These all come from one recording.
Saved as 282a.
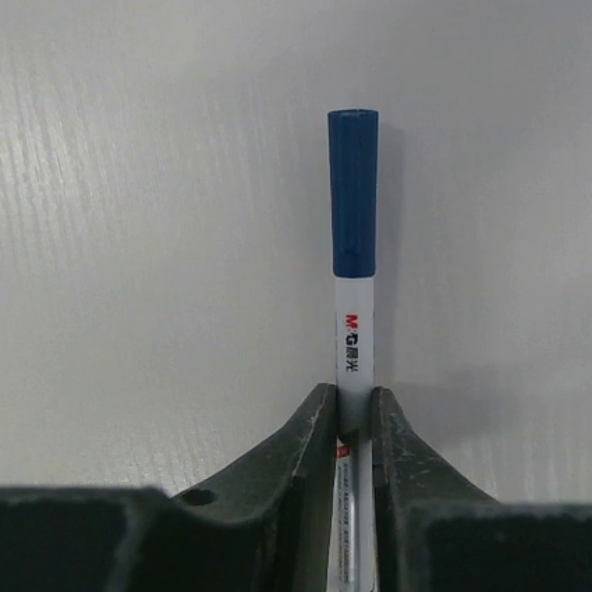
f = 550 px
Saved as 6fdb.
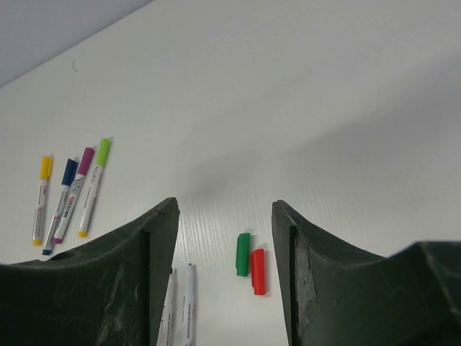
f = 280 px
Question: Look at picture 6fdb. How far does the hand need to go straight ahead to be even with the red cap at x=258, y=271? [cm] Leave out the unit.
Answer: 1.5

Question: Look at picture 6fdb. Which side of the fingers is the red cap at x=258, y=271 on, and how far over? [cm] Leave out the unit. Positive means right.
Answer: +2.5

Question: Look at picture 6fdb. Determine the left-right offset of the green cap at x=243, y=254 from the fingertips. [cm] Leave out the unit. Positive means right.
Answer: +1.0

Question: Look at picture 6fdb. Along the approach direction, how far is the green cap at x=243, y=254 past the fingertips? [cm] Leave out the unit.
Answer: 3.2

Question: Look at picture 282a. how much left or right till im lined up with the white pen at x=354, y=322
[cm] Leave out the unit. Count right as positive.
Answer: -0.7

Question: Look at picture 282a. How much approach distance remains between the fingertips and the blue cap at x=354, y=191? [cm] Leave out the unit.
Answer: 2.4

